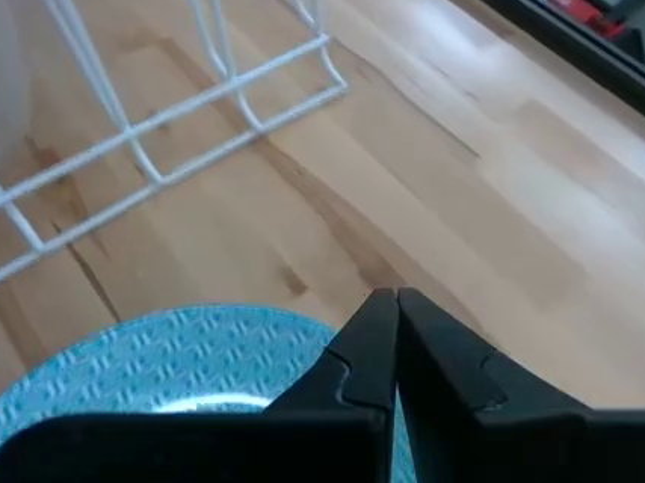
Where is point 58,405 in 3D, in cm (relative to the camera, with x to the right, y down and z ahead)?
(-10.4, 6.5, 20.5)

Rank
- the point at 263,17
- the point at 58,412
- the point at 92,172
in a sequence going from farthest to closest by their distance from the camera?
the point at 263,17 → the point at 92,172 → the point at 58,412

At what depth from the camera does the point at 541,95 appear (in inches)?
13.36

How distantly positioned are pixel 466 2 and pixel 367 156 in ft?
0.617

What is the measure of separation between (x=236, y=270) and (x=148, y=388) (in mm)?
80

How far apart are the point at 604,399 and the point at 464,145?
0.560 feet

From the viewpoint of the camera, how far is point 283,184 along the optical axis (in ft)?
0.986

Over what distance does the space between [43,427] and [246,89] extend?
327mm

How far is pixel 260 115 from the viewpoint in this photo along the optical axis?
328 millimetres

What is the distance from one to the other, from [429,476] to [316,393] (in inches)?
1.21

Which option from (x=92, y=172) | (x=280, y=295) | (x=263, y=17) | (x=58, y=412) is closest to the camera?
(x=58, y=412)

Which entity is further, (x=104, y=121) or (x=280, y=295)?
(x=104, y=121)

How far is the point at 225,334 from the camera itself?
216 mm

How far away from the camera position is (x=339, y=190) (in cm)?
29.9

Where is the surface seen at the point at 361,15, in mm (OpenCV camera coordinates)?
(31, -179, 380)

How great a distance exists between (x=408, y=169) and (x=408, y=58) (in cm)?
10.5

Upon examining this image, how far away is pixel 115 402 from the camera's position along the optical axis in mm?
209

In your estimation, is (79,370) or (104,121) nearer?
(79,370)

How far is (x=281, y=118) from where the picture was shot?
12.73 inches

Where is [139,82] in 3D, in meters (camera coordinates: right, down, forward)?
(-0.124, -0.109, 0.342)

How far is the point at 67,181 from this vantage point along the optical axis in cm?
30.1

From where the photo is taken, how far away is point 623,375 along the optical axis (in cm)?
24.3

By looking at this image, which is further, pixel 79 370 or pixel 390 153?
pixel 390 153
